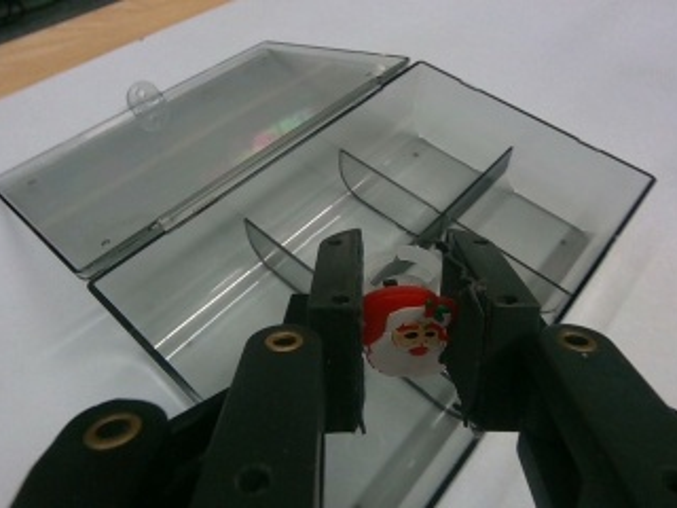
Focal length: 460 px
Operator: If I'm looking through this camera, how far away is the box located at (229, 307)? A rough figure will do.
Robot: ~20 centimetres.
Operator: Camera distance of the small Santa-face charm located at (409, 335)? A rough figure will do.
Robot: ~8 centimetres.
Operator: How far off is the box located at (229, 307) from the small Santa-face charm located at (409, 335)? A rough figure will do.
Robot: ~13 centimetres.
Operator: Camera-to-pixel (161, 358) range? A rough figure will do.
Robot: ~17 centimetres.
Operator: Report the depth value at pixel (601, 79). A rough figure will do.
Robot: ~30 centimetres.
